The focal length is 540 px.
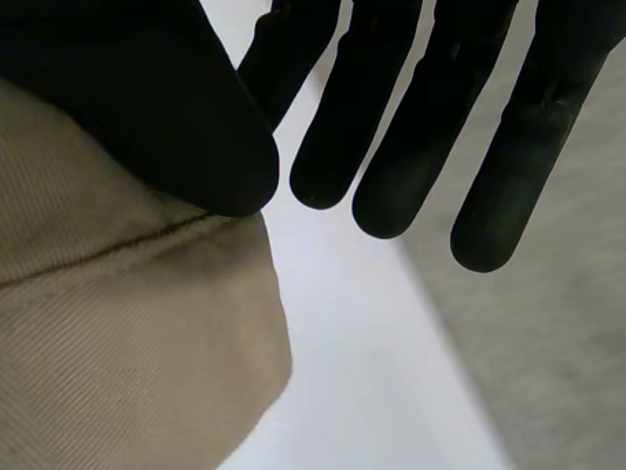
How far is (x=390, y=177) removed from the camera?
0.13m

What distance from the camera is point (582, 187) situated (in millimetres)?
551

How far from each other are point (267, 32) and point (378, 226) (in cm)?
5.4

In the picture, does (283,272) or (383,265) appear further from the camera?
(383,265)

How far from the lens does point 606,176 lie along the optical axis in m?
0.54

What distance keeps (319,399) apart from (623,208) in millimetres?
391

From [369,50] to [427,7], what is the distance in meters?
0.53

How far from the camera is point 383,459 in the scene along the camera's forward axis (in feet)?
1.18

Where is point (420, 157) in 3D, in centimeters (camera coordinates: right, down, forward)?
(2.5, -1.8, 12.8)

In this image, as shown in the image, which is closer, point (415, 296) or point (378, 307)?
point (378, 307)

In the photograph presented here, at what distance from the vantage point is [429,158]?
12.9 cm

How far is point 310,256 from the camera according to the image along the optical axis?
41.5 centimetres

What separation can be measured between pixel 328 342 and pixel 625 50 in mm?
416

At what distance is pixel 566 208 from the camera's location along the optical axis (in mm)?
559

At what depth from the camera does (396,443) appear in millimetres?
387

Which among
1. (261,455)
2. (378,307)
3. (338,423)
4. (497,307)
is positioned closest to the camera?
(261,455)

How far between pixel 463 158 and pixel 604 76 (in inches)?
6.14

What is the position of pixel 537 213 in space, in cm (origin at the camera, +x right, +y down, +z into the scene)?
(23.7, -2.2, 57.1)

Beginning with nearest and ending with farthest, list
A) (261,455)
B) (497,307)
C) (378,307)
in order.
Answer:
(261,455)
(378,307)
(497,307)

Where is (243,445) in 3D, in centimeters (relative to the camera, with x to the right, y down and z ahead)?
(-3.3, 10.1, 25.5)

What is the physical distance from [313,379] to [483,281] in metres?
0.33

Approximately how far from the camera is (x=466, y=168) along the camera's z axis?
1.958 feet

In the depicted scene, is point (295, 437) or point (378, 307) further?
point (378, 307)
